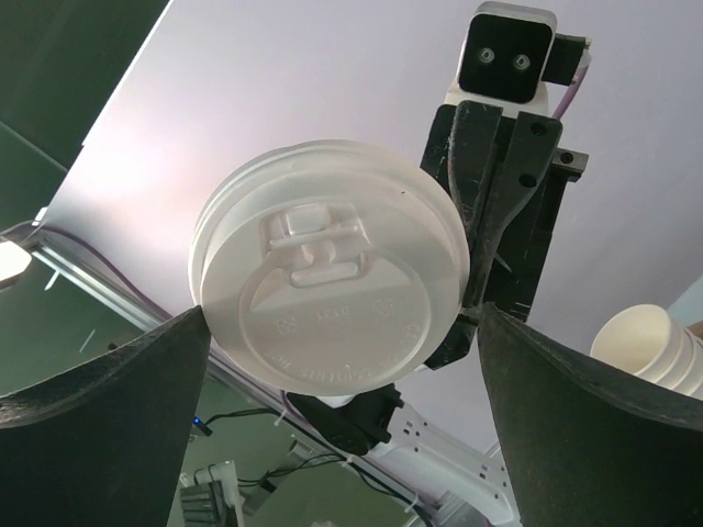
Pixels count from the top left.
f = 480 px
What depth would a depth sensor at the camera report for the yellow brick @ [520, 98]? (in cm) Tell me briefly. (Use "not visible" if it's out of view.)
not visible

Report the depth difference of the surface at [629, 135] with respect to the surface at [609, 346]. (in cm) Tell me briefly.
Just about 28.2 centimetres.

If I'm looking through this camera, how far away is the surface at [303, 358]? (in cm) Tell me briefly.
Roughly 14.8 centimetres.

